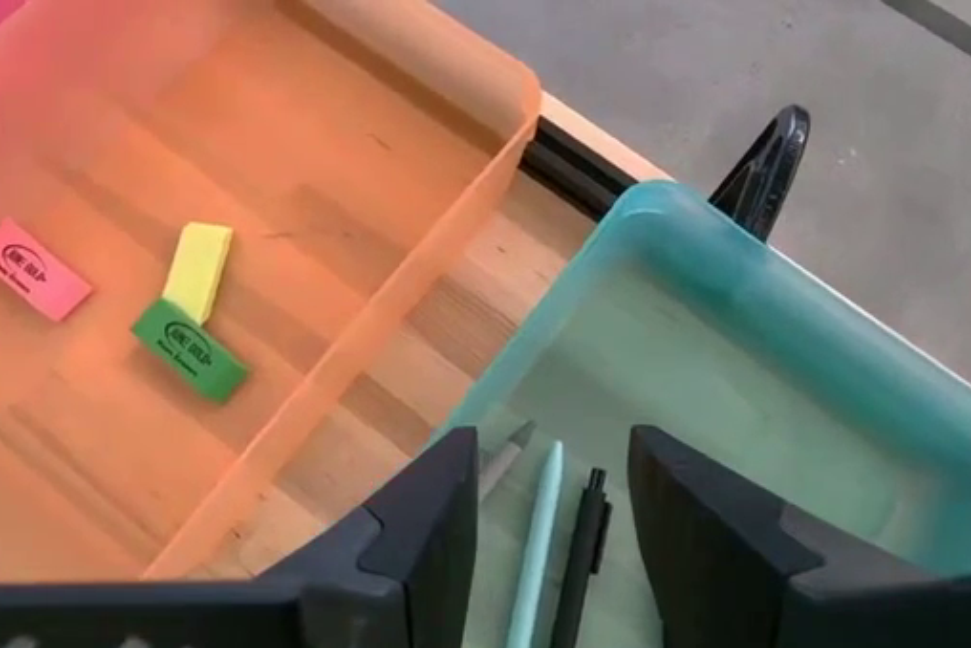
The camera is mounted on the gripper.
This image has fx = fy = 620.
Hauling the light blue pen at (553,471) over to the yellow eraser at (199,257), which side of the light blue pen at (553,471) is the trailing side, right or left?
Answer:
Right
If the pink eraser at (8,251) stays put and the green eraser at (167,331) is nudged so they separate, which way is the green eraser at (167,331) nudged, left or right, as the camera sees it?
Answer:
Right
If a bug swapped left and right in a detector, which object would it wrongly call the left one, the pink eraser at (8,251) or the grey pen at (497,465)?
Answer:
The grey pen
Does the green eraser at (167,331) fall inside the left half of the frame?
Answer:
Yes
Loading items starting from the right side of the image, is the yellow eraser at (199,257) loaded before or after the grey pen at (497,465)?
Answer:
After
